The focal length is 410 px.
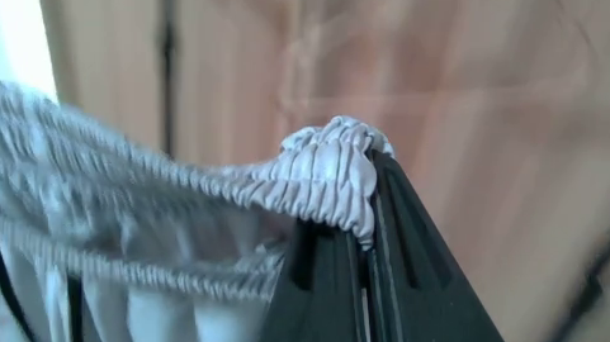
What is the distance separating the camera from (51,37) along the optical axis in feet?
3.939

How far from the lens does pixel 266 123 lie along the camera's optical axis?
0.953 meters

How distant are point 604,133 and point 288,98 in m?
0.570

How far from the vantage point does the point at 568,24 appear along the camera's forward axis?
1.857 ft

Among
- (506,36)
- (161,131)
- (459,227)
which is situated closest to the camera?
(506,36)

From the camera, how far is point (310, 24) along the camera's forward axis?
0.774 meters

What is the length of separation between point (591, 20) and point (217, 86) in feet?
2.339

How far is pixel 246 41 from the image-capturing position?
861 mm

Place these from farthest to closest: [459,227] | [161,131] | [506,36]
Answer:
[161,131]
[459,227]
[506,36]

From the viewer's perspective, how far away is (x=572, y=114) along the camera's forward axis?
60.9 centimetres

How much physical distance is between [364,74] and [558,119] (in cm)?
33.2

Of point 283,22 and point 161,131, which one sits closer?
point 283,22

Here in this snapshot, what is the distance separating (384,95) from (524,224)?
1.133ft

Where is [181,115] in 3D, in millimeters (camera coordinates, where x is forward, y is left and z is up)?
(1093, 321, 144)

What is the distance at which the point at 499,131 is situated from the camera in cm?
67.8

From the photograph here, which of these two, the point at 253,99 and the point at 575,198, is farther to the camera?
the point at 253,99

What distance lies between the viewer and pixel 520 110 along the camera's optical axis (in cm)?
64.6

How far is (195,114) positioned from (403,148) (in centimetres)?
54.5

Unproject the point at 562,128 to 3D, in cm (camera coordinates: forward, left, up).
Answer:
(62.4, -40.6, 6.7)

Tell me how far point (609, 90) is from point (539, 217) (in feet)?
0.785

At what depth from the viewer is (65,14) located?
111.9 cm

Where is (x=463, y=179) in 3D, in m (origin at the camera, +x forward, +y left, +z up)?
(0.748, -0.295, -0.015)

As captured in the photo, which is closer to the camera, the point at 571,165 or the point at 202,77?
the point at 571,165
